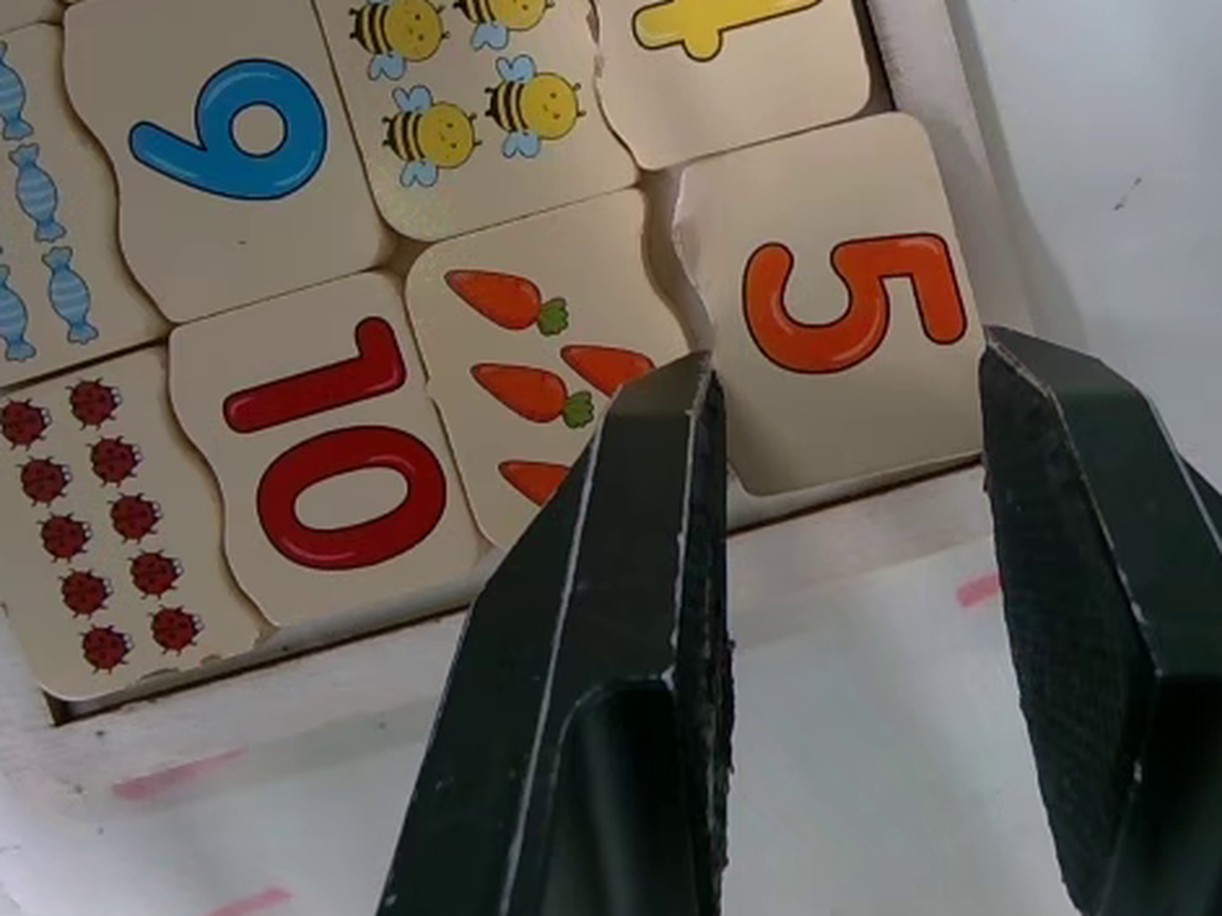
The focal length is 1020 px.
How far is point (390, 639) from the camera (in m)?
0.117
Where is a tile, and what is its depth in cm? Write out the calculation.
Pixel: (836, 291)
Edge pixels: (792, 140), (875, 472)
Size in the image = √((875 - 792)² + (472 - 140)²) = 342 px
Actual size ≈ 3.7 cm
Depth = focal length × actual size / size in the image = 1020 × 3.7 / 342 = 11.0 cm
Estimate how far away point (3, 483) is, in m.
0.114
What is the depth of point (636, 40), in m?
0.105
